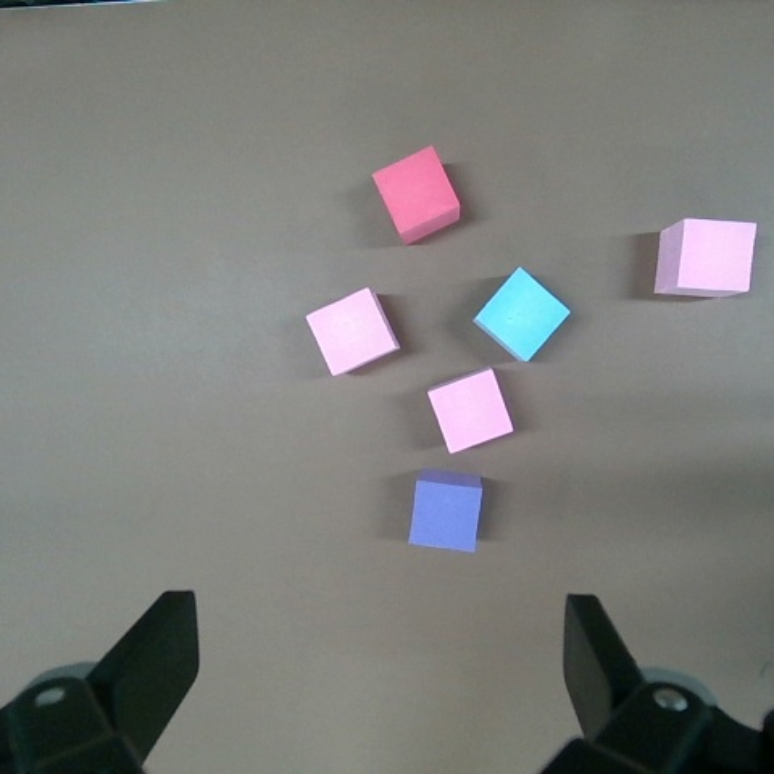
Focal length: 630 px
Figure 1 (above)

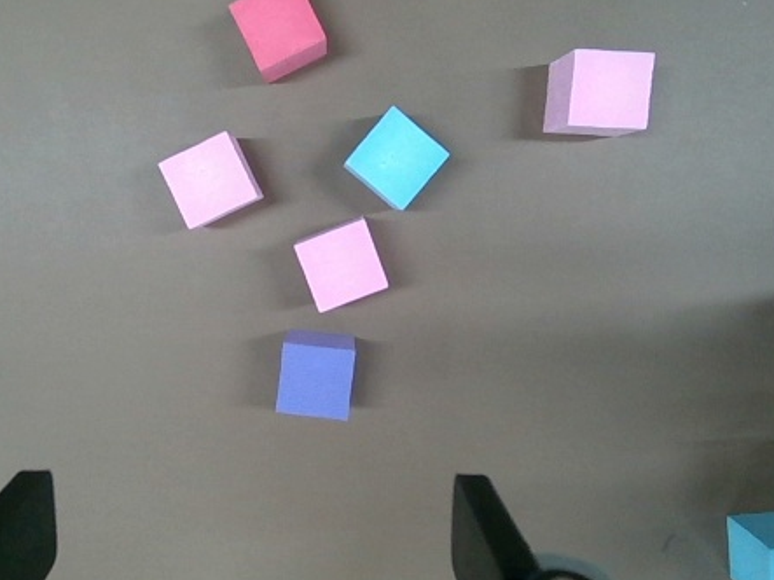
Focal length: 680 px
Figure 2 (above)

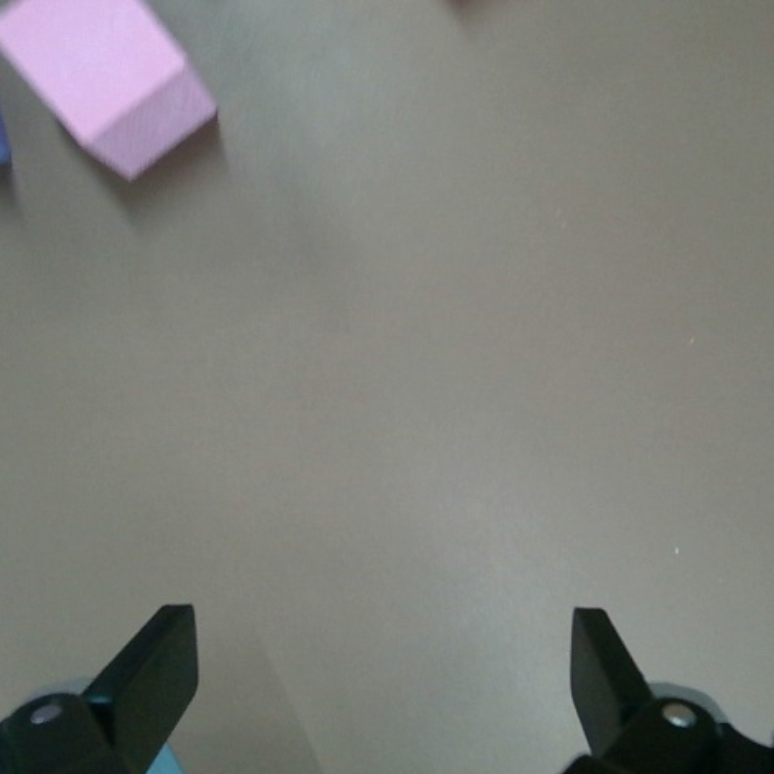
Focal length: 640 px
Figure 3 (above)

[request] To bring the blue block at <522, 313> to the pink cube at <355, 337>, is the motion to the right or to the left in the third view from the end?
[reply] Left.
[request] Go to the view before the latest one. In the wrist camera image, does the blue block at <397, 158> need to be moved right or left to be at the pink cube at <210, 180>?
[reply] Left.
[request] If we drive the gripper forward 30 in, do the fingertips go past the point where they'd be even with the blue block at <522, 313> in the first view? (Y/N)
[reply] Y.
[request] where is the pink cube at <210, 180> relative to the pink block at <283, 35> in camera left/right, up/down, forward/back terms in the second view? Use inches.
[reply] 2.4 in left, 4.5 in down, 0.6 in forward.
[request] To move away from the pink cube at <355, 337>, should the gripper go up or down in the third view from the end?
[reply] Down.
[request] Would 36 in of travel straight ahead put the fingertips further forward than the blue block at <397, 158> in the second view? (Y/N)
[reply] Y.
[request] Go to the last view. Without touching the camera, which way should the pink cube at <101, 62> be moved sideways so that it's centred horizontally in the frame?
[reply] Right.
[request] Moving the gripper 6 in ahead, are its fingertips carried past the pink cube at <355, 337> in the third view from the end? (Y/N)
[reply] N.
